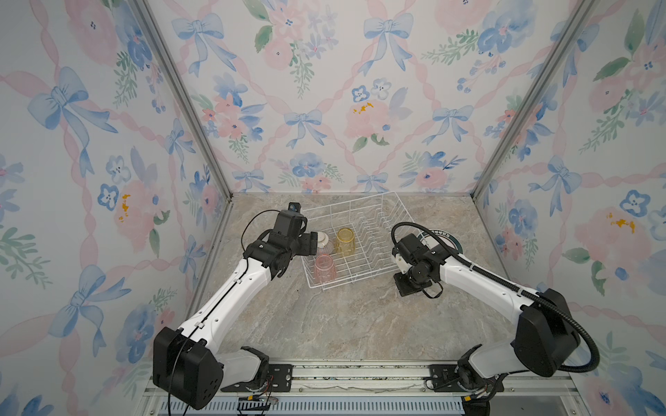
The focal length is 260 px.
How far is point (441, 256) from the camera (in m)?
0.604
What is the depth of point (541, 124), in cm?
87.7
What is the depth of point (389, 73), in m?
0.859
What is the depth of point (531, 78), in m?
0.861
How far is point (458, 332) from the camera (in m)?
0.844
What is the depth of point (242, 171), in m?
1.173
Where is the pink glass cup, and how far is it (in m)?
(325, 271), 0.871 m
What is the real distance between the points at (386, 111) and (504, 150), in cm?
51.2
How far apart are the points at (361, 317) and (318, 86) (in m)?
0.803
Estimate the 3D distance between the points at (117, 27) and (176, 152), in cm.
34.6
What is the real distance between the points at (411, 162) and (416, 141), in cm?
10.2
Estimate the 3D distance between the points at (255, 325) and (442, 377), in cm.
59.6
